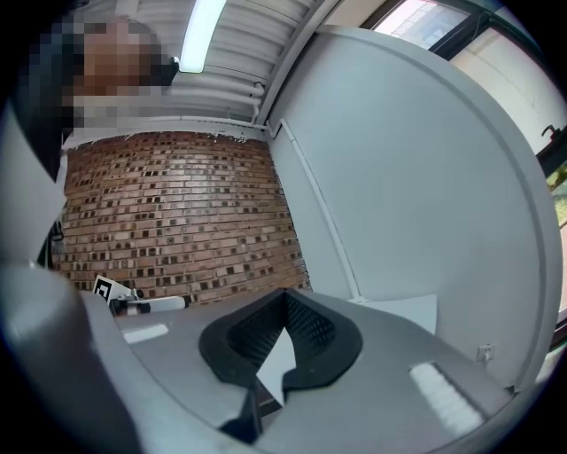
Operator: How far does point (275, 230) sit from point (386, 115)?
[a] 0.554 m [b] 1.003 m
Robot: [b] 1.003 m
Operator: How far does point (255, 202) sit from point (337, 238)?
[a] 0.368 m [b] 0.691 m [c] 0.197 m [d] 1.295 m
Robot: [b] 0.691 m
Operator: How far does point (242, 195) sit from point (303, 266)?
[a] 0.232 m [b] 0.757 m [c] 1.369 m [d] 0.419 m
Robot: [b] 0.757 m
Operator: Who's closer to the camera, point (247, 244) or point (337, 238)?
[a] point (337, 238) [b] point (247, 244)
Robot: [a] point (337, 238)
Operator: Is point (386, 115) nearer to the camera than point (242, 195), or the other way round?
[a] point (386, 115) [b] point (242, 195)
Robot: [a] point (386, 115)
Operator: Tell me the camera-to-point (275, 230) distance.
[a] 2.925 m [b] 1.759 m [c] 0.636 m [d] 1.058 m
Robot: [d] 1.058 m
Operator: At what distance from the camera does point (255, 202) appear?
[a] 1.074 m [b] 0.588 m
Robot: [a] 1.074 m
